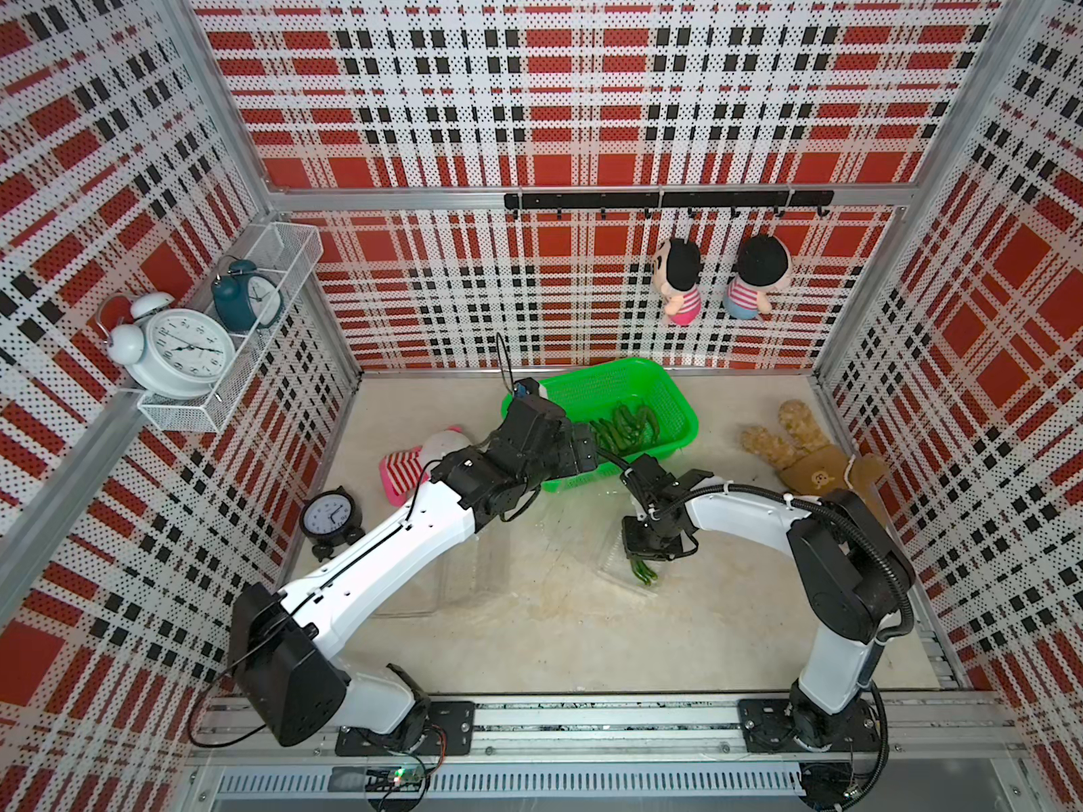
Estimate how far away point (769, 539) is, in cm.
56.7
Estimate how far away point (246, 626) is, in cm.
41.2
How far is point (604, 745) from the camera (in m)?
0.74
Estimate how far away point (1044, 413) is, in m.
0.70
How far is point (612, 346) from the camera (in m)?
1.27
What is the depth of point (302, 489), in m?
1.06
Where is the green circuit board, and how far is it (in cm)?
(394, 778), 70.3 cm
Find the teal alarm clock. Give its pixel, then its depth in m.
(246, 299), 0.725 m
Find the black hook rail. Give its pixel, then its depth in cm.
(600, 201), 90.1 cm
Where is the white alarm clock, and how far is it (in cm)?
(166, 352), 62.3 cm
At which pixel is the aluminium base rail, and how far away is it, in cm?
(527, 756), 73.5 cm
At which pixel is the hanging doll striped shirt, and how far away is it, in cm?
(763, 264), 94.0 cm
